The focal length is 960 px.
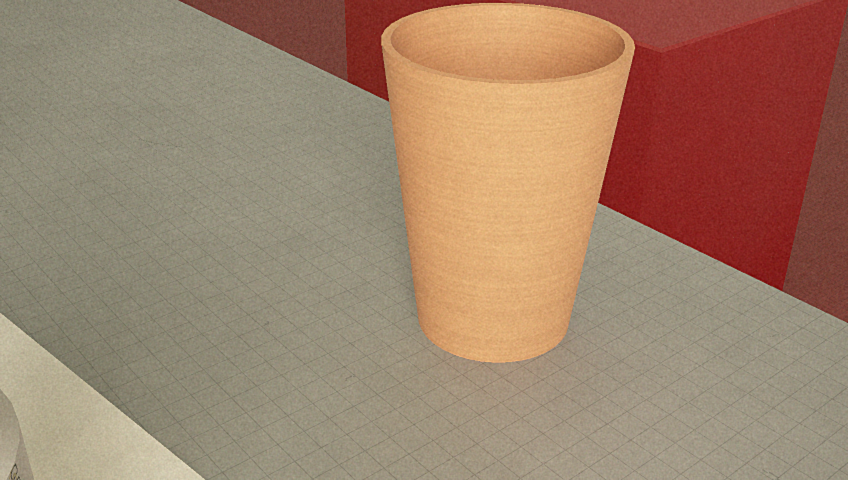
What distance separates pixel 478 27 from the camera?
1.122 feet

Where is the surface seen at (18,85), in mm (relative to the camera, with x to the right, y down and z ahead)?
(-240, -92, 567)

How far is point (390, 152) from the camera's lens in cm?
48.9

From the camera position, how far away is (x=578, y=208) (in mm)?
309

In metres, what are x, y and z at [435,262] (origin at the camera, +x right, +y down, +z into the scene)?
(0.004, 0.008, 0.322)

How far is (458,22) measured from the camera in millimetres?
339

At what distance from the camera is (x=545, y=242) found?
30.9 cm

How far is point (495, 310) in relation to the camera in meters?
0.32

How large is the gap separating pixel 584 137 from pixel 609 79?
19mm

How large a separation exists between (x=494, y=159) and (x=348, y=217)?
0.497 feet

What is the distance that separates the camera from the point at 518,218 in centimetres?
30.0

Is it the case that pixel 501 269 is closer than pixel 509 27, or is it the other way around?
pixel 501 269

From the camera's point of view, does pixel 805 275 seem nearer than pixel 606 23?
No

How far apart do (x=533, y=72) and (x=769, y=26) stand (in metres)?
1.18

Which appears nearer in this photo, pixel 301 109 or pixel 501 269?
pixel 501 269

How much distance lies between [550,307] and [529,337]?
0.01 m

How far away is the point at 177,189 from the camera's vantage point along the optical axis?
0.45 meters
